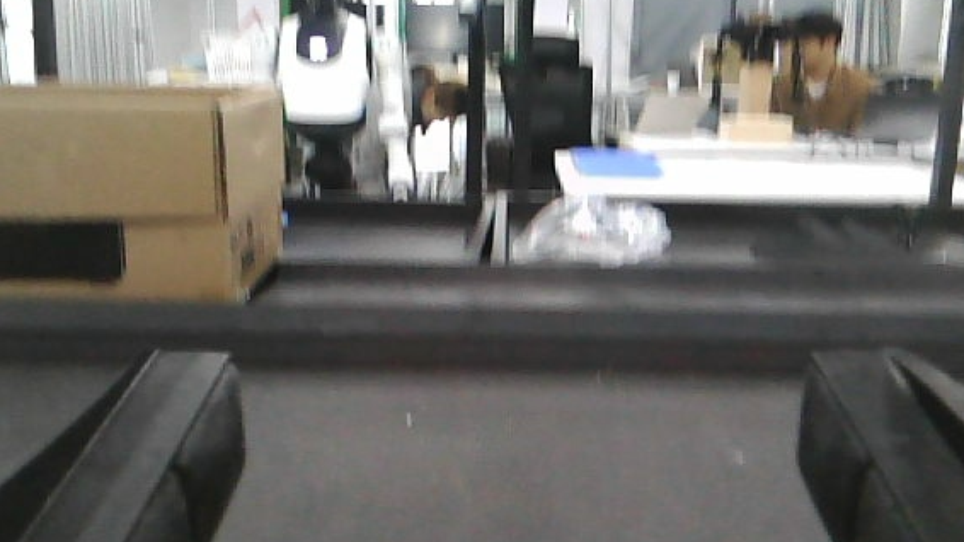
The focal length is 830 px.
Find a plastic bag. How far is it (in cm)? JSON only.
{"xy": [576, 230], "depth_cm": 155.5}
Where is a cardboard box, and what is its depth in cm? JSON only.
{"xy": [111, 193], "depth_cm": 89.0}
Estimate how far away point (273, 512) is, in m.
0.65
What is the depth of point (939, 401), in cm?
9.0
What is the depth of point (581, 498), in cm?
67.4
